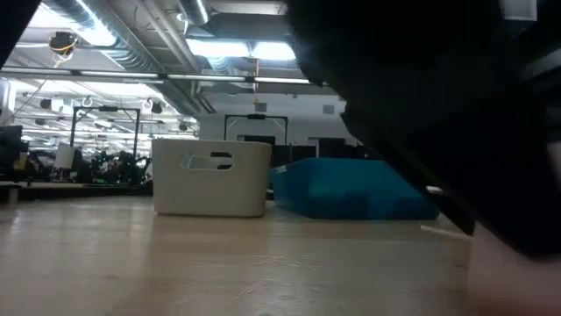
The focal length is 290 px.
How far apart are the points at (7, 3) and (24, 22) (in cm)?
2.4
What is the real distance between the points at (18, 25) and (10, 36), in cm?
1.8
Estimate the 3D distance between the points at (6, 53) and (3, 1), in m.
0.065
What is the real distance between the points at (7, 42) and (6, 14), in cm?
3.6
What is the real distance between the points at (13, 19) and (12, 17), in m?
0.002
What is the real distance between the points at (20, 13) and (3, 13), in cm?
1.5
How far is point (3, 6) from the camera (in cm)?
30.7
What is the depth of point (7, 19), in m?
0.317
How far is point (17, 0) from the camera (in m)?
0.309
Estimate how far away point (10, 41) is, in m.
0.335
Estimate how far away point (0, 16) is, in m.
0.312
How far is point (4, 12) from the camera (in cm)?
31.1
